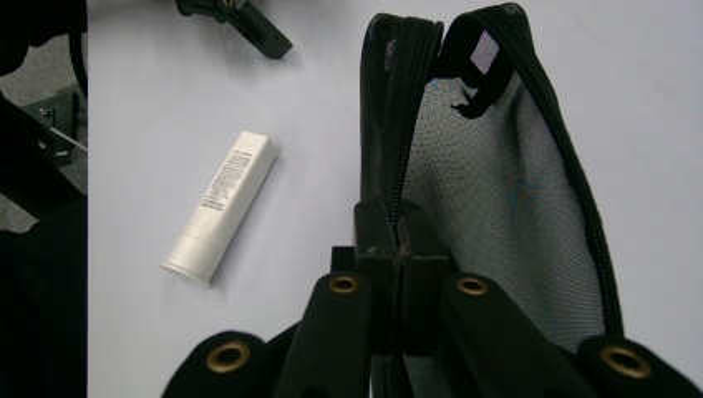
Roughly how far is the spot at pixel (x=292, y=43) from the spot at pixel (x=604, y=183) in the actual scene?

About 21.4cm

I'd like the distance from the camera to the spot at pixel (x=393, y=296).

About 8.0cm

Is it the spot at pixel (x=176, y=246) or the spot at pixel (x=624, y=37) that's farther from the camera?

The spot at pixel (x=624, y=37)

